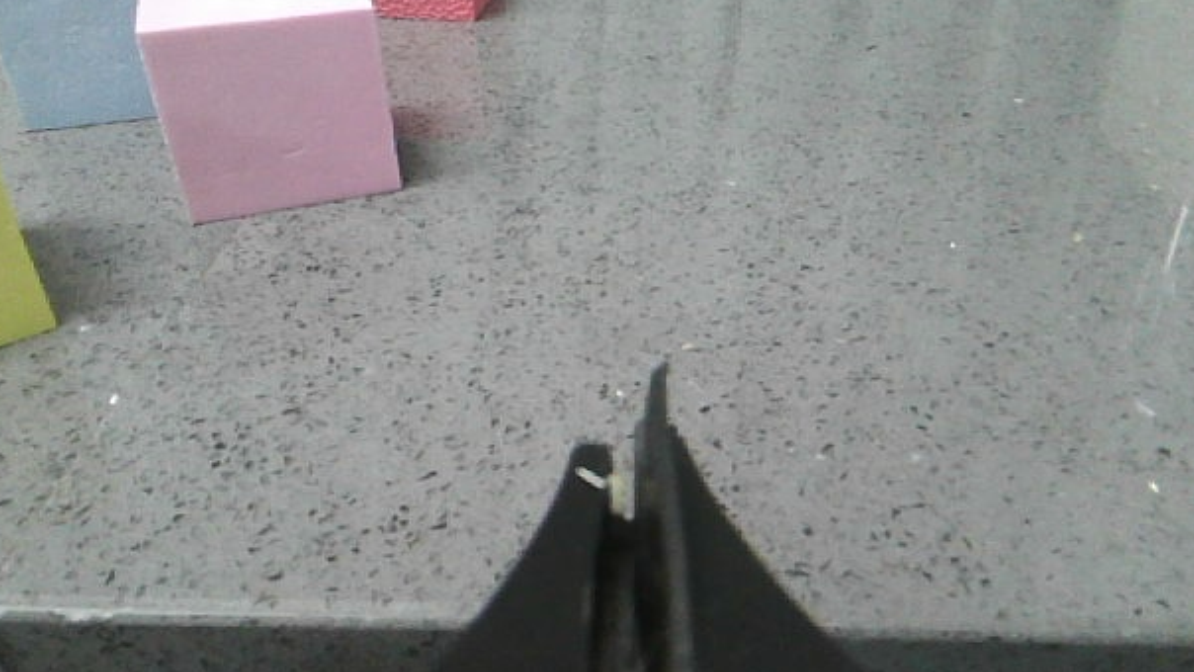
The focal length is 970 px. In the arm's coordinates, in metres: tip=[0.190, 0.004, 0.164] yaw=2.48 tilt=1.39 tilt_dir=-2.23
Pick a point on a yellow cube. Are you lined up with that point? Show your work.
Yellow cube: pixel (18, 311)
Where the gripper would land if lowered vertically: below the picture
Error right in the picture ~ -0.150 m
Error up in the picture ~ 0.115 m
Picture right, in the arm's axes = (cos(yaw), sin(yaw)) = (cos(2.48), sin(2.48)) = (-0.789, 0.614)
Picture up, in the arm's axes = (-sin(yaw), cos(yaw)) = (-0.614, -0.789)
Move = error right * picture right + error up * picture up = -0.150 * (-0.789, 0.614) + 0.115 * (-0.614, -0.789) = (0.048, -0.183) m
New position = tip + move = (0.190, 0.004) + (0.048, -0.183) = (0.238, -0.179) m
Length of the move = sqrt(0.048**2 + (-0.183)**2) = 0.189 m
Lined up (within 0.02 m)? 0.189 >= 0.02, so no
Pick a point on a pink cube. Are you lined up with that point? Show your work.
Pink cube: pixel (259, 52)
Where the gripper would land if lowered vertically: below the picture
Error right in the picture ~ -0.101 m
Error up in the picture ~ 0.177 m
Picture right, in the arm's axes = (cos(yaw), sin(yaw)) = (cos(2.48), sin(2.48)) = (-0.789, 0.614)
Picture up, in the arm's axes = (-sin(yaw), cos(yaw)) = (-0.614, -0.789)
Move = error right * picture right + error up * picture up = -0.101 * (-0.789, 0.614) + 0.177 * (-0.614, -0.789) = (-0.029, -0.202) m
New position = tip + move = (0.190, 0.004) + (-0.029, -0.202) = (0.161, -0.198) m
Length of the move = sqrt((-0.029)**2 + (-0.202)**2) = 0.204 m
Lined up (within 0.02 m)? 0.204 >= 0.02, so no
